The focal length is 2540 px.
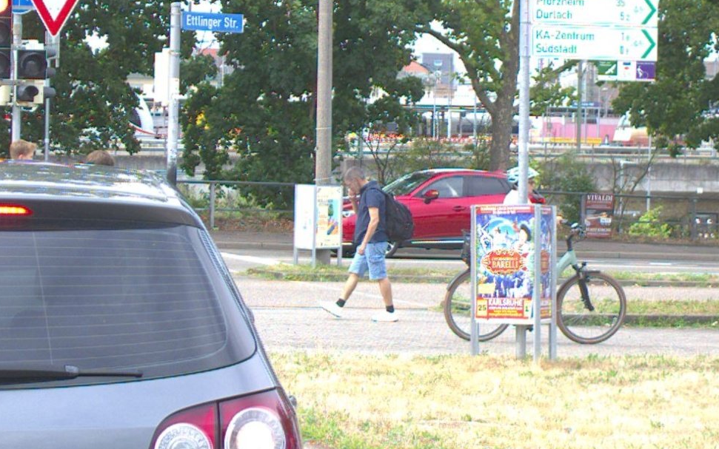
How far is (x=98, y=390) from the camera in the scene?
5.43 metres

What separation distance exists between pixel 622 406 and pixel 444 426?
6.62 ft

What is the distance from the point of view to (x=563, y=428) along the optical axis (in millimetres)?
14065

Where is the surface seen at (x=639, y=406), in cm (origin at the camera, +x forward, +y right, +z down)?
(1575, 173, 112)

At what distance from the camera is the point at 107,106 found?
166 feet

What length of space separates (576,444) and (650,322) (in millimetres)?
15211

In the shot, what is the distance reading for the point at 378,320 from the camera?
88.7 feet

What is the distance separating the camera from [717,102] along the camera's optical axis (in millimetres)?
51739

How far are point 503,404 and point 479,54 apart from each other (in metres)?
33.4

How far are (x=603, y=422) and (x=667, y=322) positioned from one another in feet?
44.9

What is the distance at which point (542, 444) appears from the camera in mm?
12971

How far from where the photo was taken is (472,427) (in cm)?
1405

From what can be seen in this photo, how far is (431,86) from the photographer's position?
1883 inches

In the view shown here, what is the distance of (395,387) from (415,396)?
669 mm

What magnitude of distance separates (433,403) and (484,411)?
1.16 feet

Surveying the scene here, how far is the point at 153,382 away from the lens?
18.0 feet

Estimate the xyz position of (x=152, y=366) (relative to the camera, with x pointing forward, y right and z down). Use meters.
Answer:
(6.72, -0.55, 0.38)

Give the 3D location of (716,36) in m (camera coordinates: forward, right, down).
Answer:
(49.75, 6.94, -3.63)
